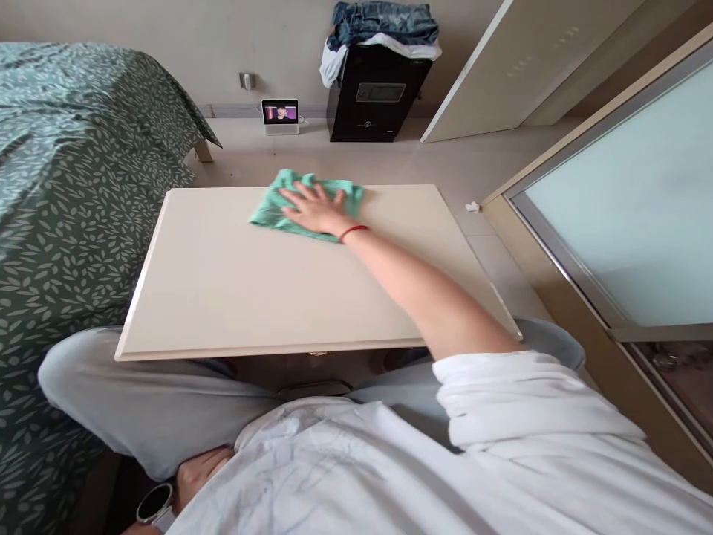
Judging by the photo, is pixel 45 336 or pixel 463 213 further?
pixel 463 213

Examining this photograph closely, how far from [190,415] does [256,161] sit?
145.5 centimetres

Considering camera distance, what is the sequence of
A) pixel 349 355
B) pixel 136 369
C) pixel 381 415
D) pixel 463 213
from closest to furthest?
pixel 136 369 < pixel 381 415 < pixel 349 355 < pixel 463 213

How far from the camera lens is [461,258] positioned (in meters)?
0.440

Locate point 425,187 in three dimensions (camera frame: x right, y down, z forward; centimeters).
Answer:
(12.9, -21.0, 51.3)

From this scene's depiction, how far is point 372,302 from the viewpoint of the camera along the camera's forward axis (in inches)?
14.73

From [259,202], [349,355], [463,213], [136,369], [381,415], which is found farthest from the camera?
[463,213]

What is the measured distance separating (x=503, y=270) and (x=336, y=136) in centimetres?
133.6

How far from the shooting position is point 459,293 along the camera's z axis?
27.4 cm

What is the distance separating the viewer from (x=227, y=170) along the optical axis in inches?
43.54

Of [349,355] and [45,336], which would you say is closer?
[45,336]

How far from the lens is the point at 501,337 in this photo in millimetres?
255

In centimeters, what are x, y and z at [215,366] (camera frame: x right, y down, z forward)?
(-26.0, 24.6, 37.5)

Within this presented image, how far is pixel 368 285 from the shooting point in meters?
0.378

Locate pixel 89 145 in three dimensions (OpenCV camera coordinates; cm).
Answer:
(-57.9, -36.1, 38.3)

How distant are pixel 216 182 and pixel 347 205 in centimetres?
112.5

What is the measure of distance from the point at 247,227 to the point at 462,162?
6.558 feet

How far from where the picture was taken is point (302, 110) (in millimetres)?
1466

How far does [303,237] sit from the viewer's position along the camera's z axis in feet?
1.222

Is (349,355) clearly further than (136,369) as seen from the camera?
Yes

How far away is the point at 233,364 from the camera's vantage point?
0.619 m

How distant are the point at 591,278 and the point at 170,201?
152.9cm

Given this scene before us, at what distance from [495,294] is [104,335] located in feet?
1.925
